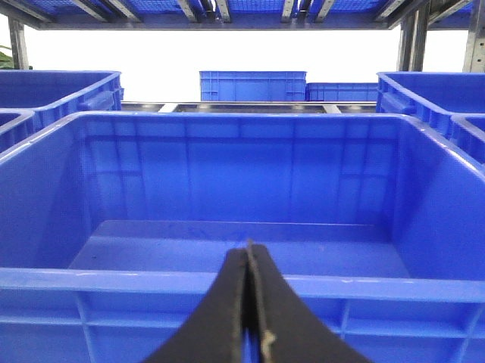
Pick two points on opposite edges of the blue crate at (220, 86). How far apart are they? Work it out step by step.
Physical span ≈ 42.1 cm
Edges: (201, 86), (305, 86)
Apparent span = 305 - 201 = 104 px
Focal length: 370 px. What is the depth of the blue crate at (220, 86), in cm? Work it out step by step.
Distance = focal length · physical span / apparent span = 370 · 42.1 / 104 = 149.8 cm
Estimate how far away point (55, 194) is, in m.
0.418
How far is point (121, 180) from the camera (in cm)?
51.3
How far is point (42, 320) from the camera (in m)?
0.203
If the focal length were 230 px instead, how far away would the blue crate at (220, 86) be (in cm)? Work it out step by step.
Distance = focal length · physical span / apparent span = 230 · 42.1 / 104 = 93.1 cm
